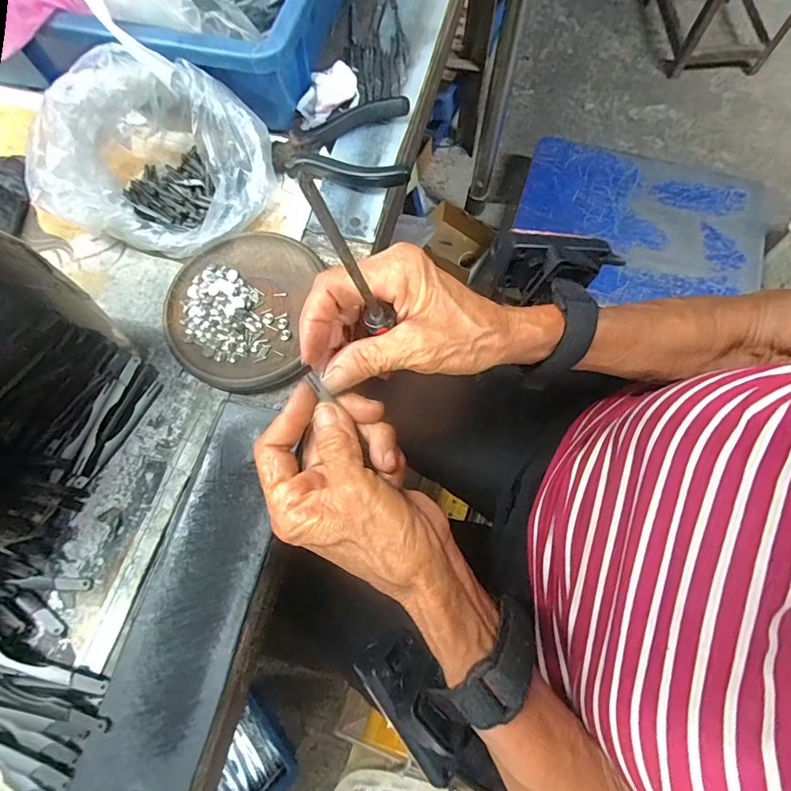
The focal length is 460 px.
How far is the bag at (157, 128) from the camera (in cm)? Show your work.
Opposite edges: (40, 109), (270, 197)
Physical span ≈ 16.8 cm
Span in the image = √((270 - 40)² + (197 - 109)²) = 246 px
Depth = focal length × physical span / span in the image = 460 × 16.8 / 246 = 31.4 cm
